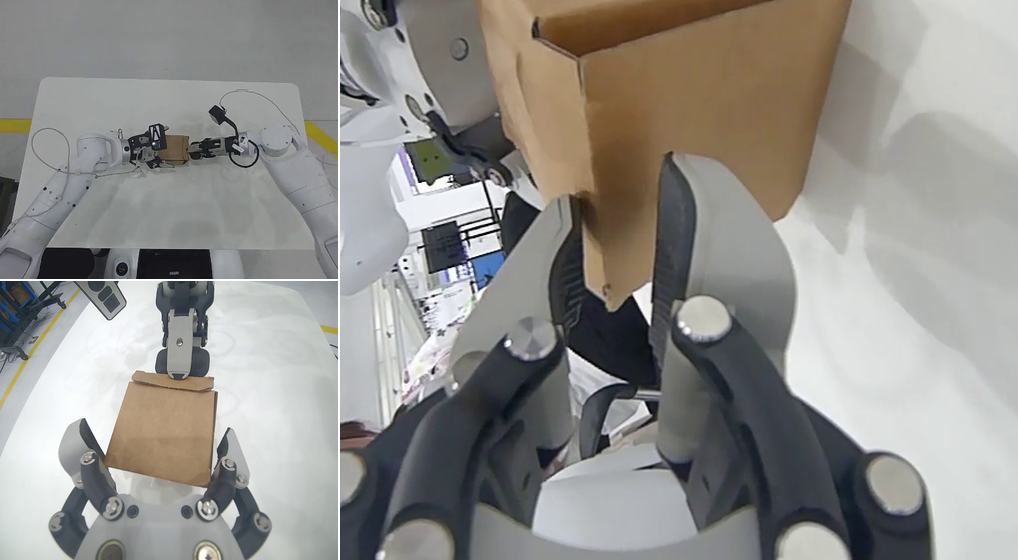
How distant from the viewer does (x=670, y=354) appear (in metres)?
0.087

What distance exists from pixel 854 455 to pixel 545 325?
5.1 centimetres

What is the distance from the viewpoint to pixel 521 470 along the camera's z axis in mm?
83

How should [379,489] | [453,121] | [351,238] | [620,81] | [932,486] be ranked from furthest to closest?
[351,238], [453,121], [932,486], [620,81], [379,489]

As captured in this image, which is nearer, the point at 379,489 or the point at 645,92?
the point at 379,489

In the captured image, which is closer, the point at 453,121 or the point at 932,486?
the point at 932,486

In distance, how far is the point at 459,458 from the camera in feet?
0.234

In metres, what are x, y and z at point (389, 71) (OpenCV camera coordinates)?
(-0.119, -0.085, 0.197)

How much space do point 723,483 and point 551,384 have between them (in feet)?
0.097

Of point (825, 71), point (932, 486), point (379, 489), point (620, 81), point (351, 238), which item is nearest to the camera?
point (379, 489)

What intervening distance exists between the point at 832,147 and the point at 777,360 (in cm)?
7.8

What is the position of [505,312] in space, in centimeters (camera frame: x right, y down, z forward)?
(-3.2, 0.5, 9.7)

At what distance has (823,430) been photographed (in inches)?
3.27

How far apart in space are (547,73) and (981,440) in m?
0.139

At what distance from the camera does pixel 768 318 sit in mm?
95

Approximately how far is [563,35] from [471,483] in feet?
0.264

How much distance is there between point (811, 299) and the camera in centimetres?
19.4

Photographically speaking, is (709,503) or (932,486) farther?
(932,486)

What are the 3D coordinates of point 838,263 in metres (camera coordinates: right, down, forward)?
(0.050, -0.006, 0.170)

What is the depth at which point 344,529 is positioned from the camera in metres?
0.066

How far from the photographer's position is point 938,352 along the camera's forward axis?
143 millimetres

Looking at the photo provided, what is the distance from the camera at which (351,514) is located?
67 millimetres
